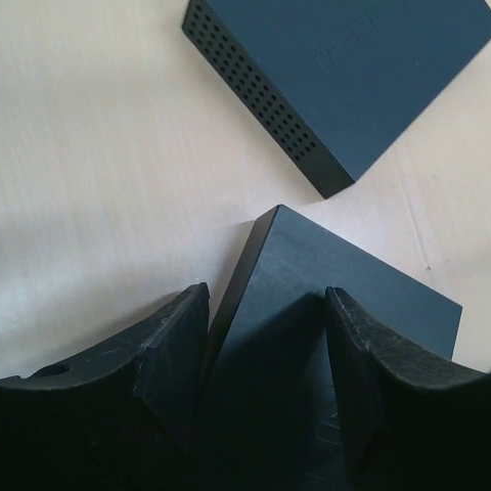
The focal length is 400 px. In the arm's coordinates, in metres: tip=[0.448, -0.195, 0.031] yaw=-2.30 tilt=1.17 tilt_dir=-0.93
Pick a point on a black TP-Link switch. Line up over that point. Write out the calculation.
Black TP-Link switch: pixel (336, 76)
Spot straight below the gripper: (267, 294)
Offset right in the image ≈ 0.028 m
Offset up in the image ≈ 0.096 m
Image right, in the arm's axes = (cos(yaw), sin(yaw)) = (cos(-2.30), sin(-2.30)) = (-0.666, -0.746)
Image up, in the arm's axes = (-sin(yaw), cos(yaw)) = (0.746, -0.666)
Move = offset right * image right + offset up * image up = 0.028 * (-0.666, -0.746) + 0.096 * (0.746, -0.666) = (0.053, -0.085) m
Target = tip + move = (0.448, -0.195) + (0.053, -0.085) = (0.501, -0.280) m
Length of the move = sqrt(0.053^2 + (-0.085)^2) = 0.100 m
Lined up before the move (within 0.02 m)? 0.100 >= 0.02, so no
